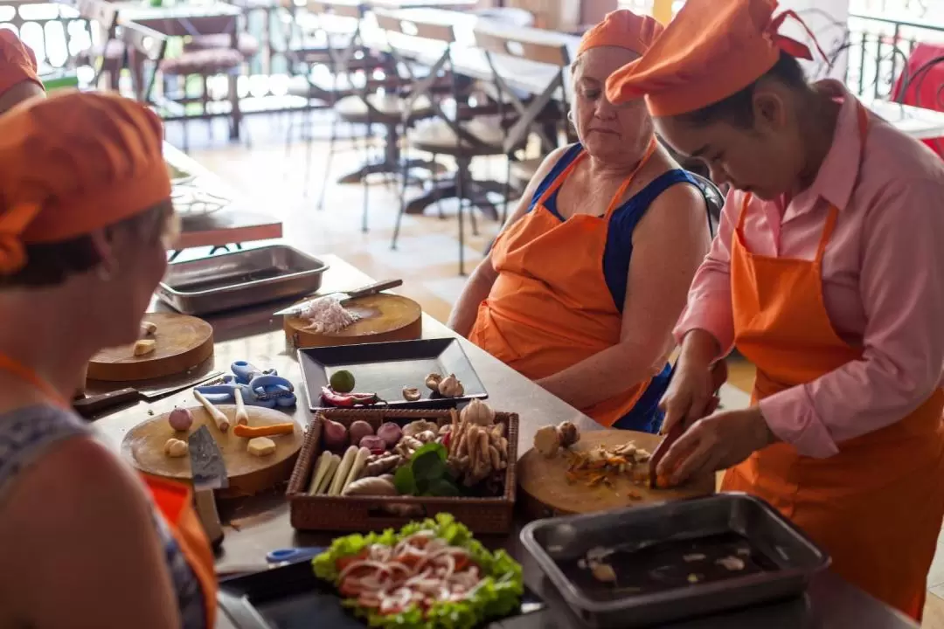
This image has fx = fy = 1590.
Question: How far away does the wicker basket @ (x=393, y=506) sit from the point where this was shot?
[A] 320 cm
[B] 162 cm
[C] 228 cm
Answer: C

Question: I want to know how far the woven basket with vegetables @ (x=406, y=469) is from the camera.
[A] 52 cm
[B] 109 cm
[C] 231 cm
[D] 487 cm
Answer: C

Question: Depth estimate for the woman wearing orange chef hat @ (x=593, y=251), please.
[A] 194 cm
[B] 303 cm
Answer: B

